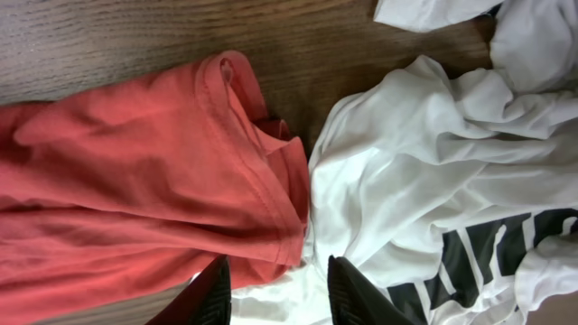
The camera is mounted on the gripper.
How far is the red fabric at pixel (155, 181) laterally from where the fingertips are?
Left: 7.4 centimeters.
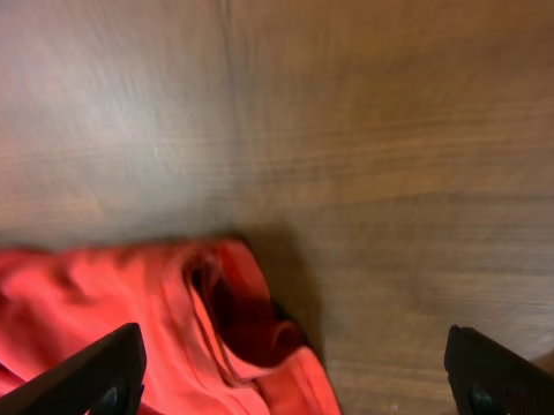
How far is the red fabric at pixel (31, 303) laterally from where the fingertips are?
Left: 13.0 centimeters.
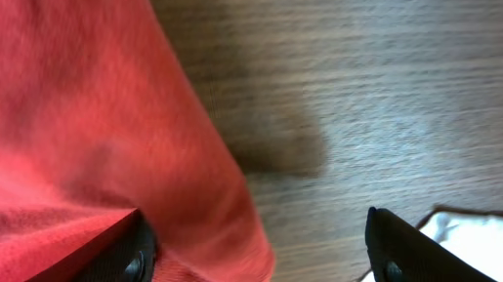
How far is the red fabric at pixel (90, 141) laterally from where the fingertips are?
Left: 4.6 centimeters.
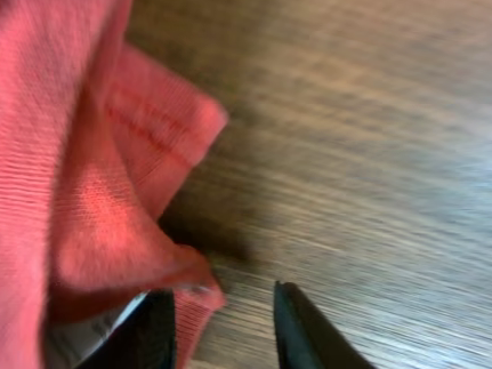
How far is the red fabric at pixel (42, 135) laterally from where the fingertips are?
Left: 4.9 centimeters.
